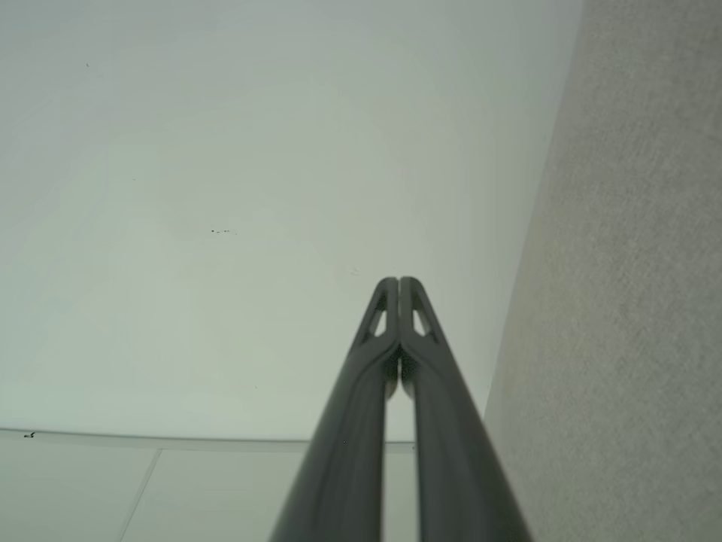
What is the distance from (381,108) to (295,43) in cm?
15.1

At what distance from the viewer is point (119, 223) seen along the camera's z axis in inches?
29.46

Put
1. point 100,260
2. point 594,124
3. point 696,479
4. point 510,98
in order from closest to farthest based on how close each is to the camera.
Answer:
1. point 696,479
2. point 594,124
3. point 510,98
4. point 100,260

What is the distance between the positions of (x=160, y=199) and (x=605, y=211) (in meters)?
0.721

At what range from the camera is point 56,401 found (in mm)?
1064

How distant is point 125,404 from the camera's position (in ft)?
3.400

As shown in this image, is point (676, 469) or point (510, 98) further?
point (510, 98)

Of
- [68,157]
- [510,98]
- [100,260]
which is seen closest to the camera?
[510,98]

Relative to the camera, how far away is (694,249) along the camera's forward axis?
0.156m

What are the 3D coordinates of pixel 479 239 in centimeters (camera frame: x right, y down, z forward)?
(22.1, -6.0, 66.8)

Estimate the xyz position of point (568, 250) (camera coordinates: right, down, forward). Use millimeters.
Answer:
(170, -17, 286)

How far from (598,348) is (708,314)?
0.321ft

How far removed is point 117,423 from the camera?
1.075 metres

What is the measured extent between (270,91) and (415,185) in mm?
270

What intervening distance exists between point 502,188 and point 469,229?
0.305ft

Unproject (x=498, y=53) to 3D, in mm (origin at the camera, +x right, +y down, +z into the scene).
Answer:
(192, -306, 493)

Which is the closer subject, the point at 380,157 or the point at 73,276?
the point at 380,157

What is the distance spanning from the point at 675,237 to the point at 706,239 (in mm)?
19

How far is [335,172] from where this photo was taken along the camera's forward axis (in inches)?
24.84

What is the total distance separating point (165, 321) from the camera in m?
0.885

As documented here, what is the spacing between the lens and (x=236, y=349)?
902 mm

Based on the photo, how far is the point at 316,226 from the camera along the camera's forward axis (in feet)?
2.294

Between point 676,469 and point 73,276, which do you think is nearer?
point 676,469
